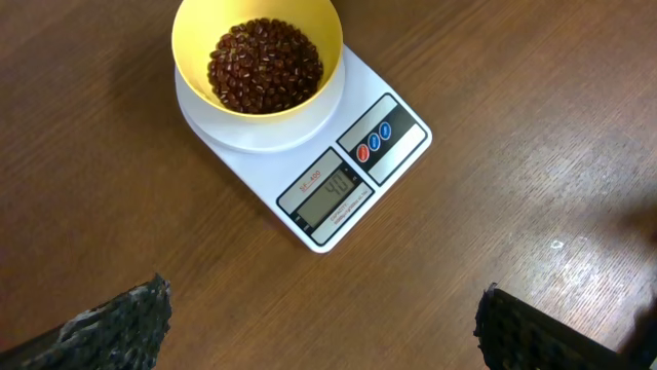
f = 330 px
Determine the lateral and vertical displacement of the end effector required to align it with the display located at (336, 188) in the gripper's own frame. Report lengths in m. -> The sideways and vertical offset from the gripper's axis to the display located at (336, 188) is 0.006 meters to the right and 0.056 meters down.
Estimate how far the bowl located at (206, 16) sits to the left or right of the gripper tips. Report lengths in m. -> It comes to 0.094 meters to the left.
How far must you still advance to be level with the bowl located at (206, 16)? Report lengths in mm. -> 214 millimeters or so.
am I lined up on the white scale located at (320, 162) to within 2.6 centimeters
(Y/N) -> N
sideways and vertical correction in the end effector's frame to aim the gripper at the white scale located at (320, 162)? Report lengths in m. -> It's 0.007 meters to the left and 0.036 meters down.
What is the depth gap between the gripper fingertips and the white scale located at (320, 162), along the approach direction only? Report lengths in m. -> Close to 0.195 meters.
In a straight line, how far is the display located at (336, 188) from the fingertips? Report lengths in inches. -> Distance is 7.7 inches.
